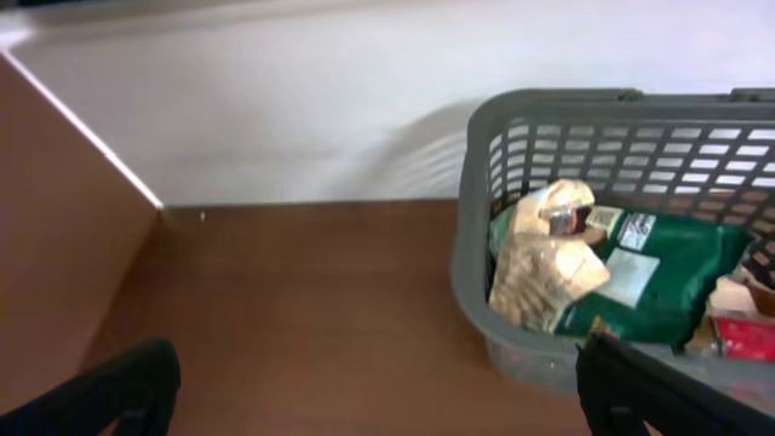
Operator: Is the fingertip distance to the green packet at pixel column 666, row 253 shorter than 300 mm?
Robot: No
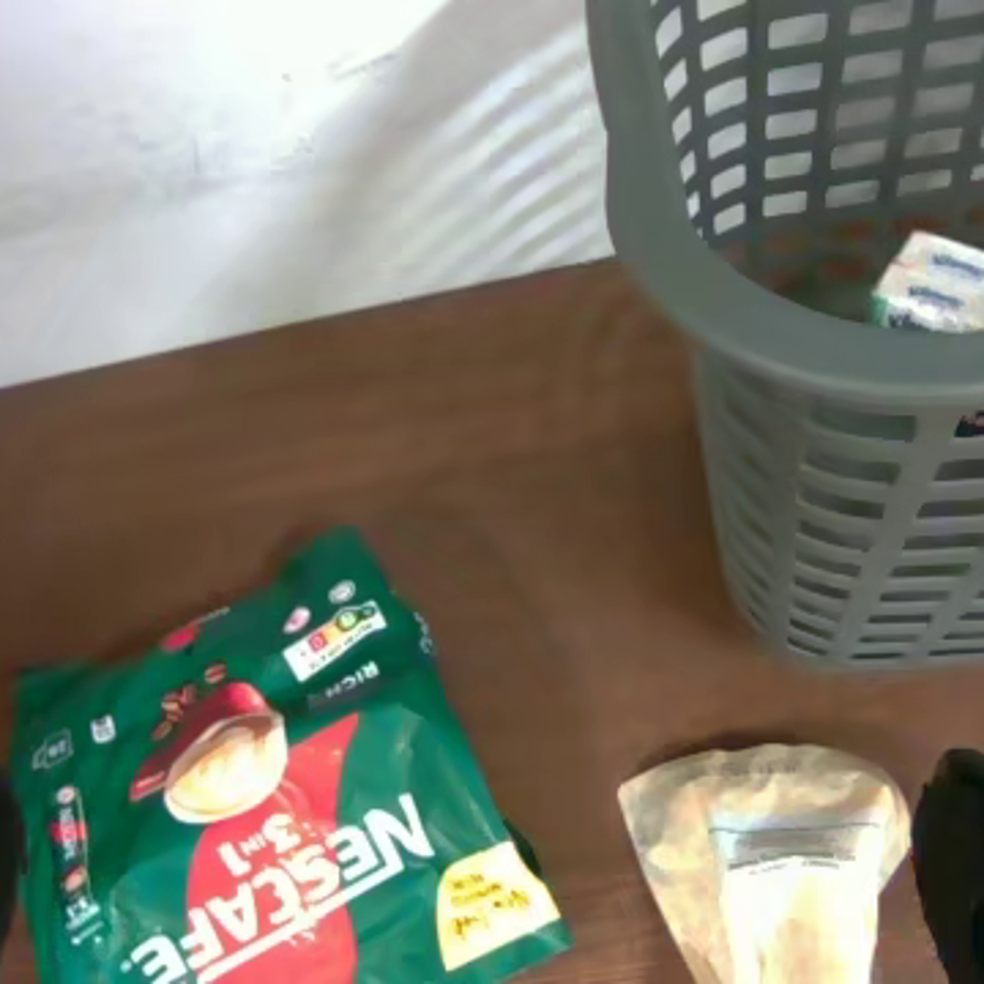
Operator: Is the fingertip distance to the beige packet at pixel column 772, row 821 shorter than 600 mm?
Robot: Yes
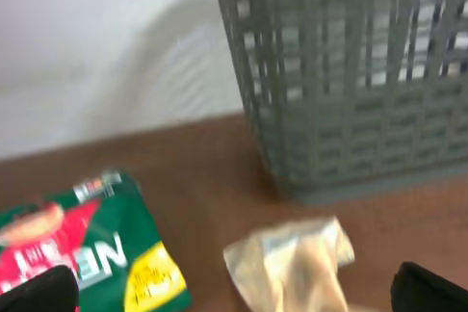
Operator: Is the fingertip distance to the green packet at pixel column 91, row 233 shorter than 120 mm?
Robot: No
